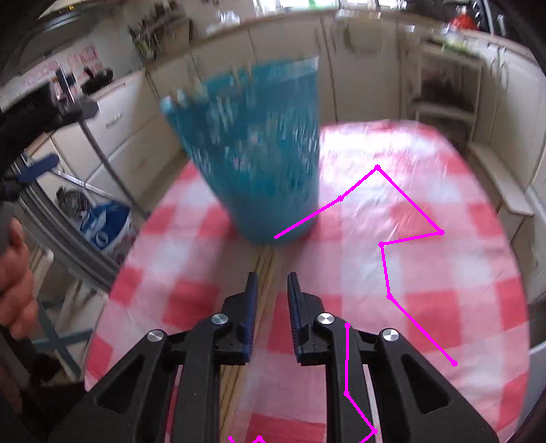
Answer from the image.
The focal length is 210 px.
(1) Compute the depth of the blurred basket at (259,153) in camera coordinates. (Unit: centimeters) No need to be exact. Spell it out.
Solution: Twelve centimetres.
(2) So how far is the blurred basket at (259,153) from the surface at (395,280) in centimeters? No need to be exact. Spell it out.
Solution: Fifteen centimetres.
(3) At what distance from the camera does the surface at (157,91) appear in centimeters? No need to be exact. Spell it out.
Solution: One hundred two centimetres.
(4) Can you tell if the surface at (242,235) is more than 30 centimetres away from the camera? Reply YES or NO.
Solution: NO.
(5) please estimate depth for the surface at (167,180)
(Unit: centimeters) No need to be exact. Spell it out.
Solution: One hundred twenty-eight centimetres.
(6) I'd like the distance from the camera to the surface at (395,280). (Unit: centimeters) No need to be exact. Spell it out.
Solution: Sixteen centimetres.
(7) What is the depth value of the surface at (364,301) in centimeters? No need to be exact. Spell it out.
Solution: Fifteen centimetres.
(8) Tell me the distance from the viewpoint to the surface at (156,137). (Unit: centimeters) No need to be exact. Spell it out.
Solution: One hundred fifteen centimetres.
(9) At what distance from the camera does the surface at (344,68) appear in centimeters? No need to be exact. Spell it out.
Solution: Seventy-six centimetres.
